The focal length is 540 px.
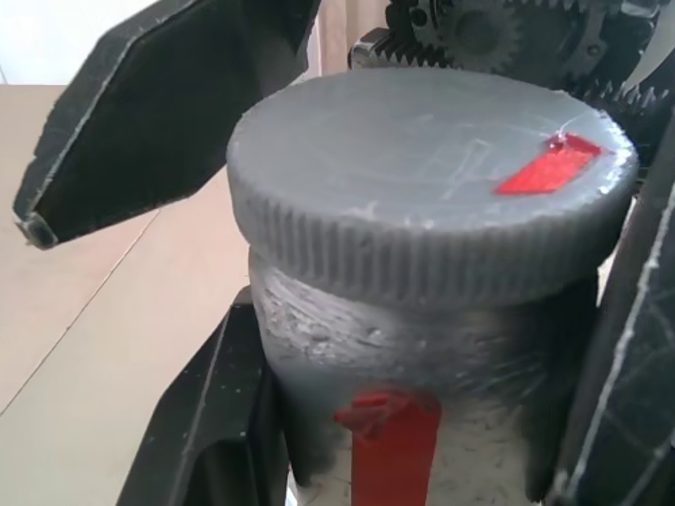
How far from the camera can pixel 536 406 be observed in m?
0.062

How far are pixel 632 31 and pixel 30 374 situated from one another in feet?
1.127

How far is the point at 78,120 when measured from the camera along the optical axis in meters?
0.066

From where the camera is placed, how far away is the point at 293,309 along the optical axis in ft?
0.195

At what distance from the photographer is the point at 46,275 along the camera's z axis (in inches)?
15.43

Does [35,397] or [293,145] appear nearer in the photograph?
[293,145]

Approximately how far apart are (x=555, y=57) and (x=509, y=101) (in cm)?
3.0

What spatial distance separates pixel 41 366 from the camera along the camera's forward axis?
318mm

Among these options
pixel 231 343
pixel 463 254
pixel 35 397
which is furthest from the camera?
pixel 35 397

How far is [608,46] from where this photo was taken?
3.35 inches

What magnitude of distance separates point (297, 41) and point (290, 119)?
0.051m

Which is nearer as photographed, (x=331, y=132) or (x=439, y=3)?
(x=331, y=132)

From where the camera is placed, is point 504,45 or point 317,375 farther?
point 504,45

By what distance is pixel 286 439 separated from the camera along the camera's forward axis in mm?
75

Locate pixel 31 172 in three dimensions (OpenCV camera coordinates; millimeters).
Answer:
(-38, -10, 65)

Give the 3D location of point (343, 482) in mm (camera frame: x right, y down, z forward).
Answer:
(1, 30, 69)

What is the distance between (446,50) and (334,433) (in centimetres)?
7.5

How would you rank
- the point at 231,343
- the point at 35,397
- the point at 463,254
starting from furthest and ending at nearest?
the point at 35,397 > the point at 231,343 > the point at 463,254

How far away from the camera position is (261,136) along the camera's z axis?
0.061 m

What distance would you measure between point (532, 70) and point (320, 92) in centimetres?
4.5

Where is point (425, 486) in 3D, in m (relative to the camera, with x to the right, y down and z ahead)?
(0.011, 0.030, 0.066)

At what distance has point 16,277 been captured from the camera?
1.288 feet
